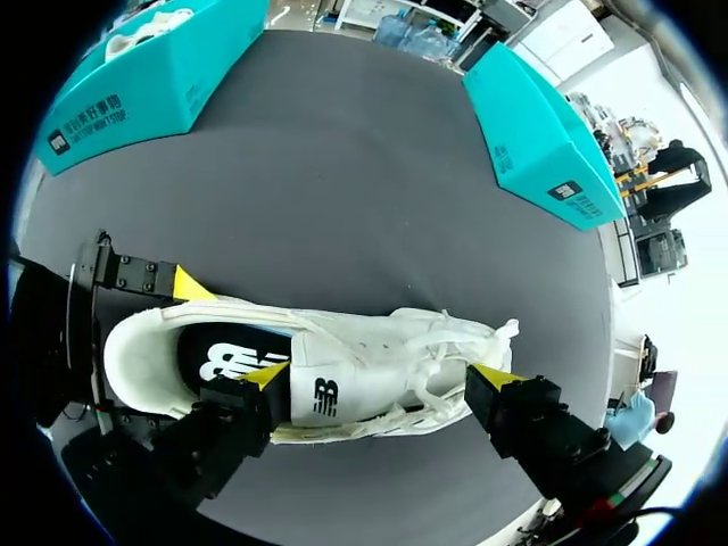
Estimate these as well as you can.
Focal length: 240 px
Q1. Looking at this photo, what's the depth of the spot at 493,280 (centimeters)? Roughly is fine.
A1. I'd estimate 27 centimetres.

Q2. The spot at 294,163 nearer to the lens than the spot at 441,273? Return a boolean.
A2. true

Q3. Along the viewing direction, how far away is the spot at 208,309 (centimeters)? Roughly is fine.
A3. It's roughly 10 centimetres from the lens.

